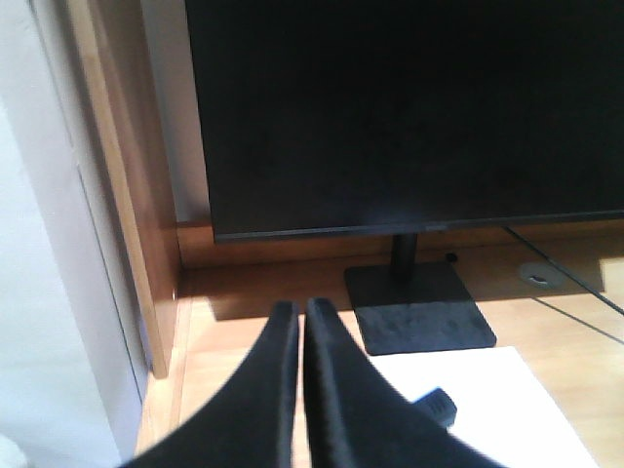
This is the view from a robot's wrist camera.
Give the depth of the stapler located at (436, 404) relative to the camera.
About 18.3 inches.
What is the Euclidean distance between the paper located at (497, 400) and the spot at (19, 405)?
About 22.1 inches apart.
Okay, how far behind the spot at (119, 30) does the spot at (168, 194) sit?
9.2 inches, approximately.
Tell me how far into the scene the paper located at (497, 400) sits, measured from the camera.
21.8 inches, roughly.
The spot at (442, 103) — depth?
Close to 19.9 inches.
the camera and the spot at (394, 290) less than 10 inches apart?
no
